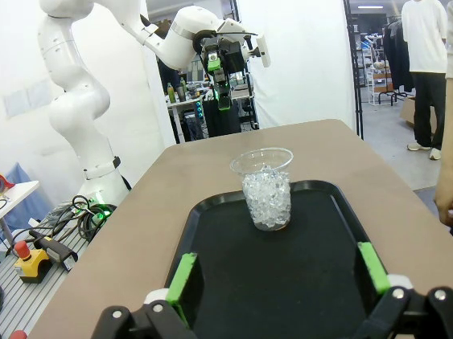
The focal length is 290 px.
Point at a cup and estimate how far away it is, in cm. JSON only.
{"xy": [267, 190], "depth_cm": 39.6}
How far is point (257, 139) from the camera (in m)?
0.868
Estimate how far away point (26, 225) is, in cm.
171.2
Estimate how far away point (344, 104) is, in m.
2.521
